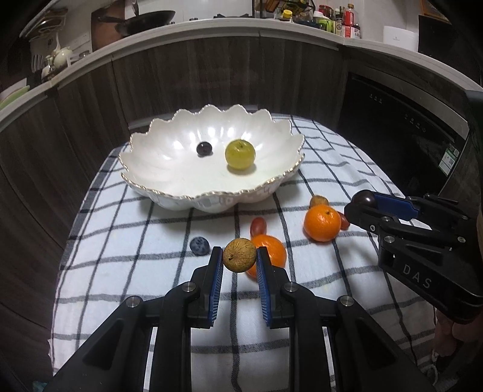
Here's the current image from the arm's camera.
**If each were laid down on its own shelf, which would need the longer shelf, the blueberry or the green apple?**
the green apple

**What sign is the white scalloped bowl at x=157, y=180's horizontal offset from centre if leftward counts as positive, negative or positive?**
positive

**A rope from the camera is just long enough to reach the blueberry. Would it reach the dark grape at x=203, y=148 too?**
no

**If the gripper traveled in a straight line from the camera to each object, which trip would be shorter, the green apple or the small brown fruit at x=239, y=255?**
the small brown fruit

**Does the blueberry fail to be nearer the camera than the dark grape at x=203, y=148?**
no

